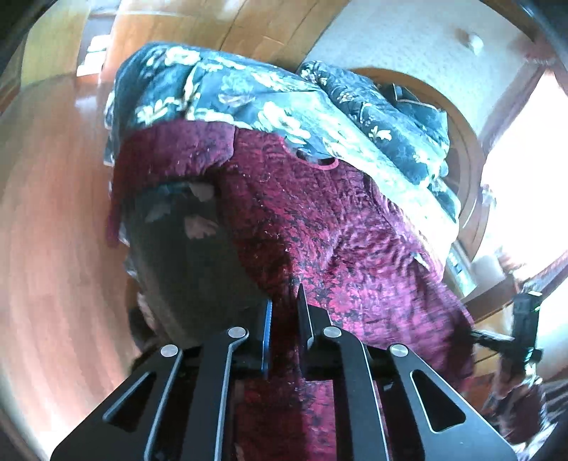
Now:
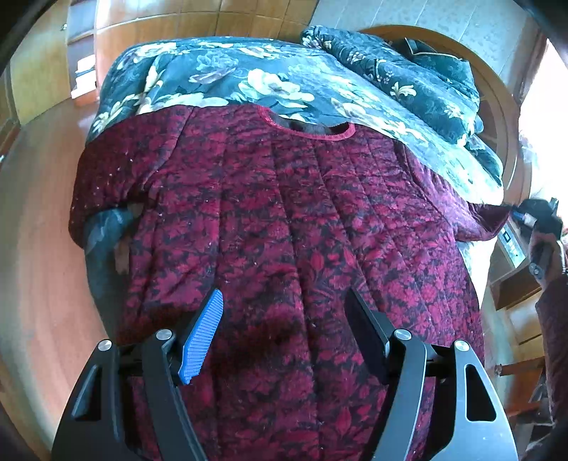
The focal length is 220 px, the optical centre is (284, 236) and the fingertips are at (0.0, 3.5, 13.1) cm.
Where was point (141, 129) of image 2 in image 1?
[203, 132]
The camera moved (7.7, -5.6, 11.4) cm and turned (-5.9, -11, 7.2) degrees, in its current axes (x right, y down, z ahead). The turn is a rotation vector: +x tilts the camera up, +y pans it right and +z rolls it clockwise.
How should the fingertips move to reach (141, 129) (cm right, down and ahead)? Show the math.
Same point in image 1: (203, 132)
Lens distortion: too large to triangulate
Estimated depth ≈ 20.6 cm
Right of the camera ≈ -17.9 cm
Down from the camera ≈ -13.5 cm
Offset = (right, down, depth) − fingertips = (-17.9, -13.5, 20.6) − (0.0, 3.5, 13.1) = (-17.9, -17.0, 7.5) cm
Is that point where the fingertips would close? no
